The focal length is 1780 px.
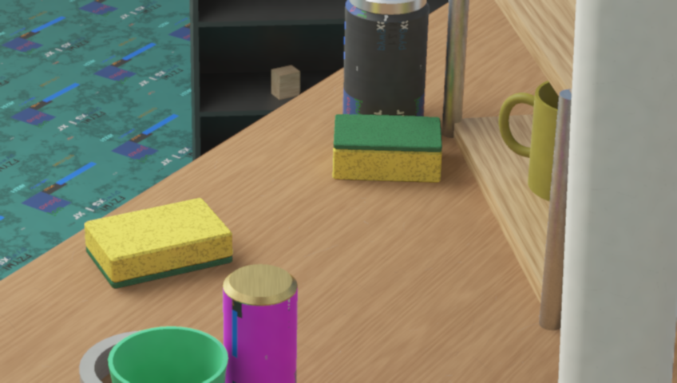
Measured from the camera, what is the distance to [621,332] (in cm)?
101.9

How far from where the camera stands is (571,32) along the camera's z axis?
1482 mm

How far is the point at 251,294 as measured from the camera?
124.7cm

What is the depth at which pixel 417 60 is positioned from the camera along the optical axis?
1.738 m

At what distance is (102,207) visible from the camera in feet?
9.819

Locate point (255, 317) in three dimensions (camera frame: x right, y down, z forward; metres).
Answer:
(-0.058, 0.088, 1.248)

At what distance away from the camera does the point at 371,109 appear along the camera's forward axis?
1750 mm

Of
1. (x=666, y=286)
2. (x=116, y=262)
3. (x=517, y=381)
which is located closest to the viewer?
(x=666, y=286)

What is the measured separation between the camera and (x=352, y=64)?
5.719 feet

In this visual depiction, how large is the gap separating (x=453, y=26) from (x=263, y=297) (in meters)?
0.553

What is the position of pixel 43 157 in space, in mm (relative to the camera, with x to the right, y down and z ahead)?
(-523, -60, 3150)

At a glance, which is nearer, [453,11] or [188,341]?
[188,341]

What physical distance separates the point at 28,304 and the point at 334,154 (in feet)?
1.133

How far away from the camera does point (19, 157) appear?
314.8cm

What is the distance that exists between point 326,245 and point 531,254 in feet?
0.598

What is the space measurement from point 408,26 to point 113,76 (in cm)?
181.9

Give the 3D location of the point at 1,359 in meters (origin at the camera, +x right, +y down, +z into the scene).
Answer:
(-0.267, 0.133, 1.408)

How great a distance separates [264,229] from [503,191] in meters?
0.225

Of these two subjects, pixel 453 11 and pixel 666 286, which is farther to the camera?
pixel 453 11

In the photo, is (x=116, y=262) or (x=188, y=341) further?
(x=116, y=262)

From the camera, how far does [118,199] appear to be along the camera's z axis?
3.019 m

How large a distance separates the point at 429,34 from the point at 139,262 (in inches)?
24.26

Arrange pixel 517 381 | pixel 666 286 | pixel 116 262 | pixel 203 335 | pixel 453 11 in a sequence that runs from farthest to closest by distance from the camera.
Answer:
pixel 453 11
pixel 116 262
pixel 517 381
pixel 203 335
pixel 666 286
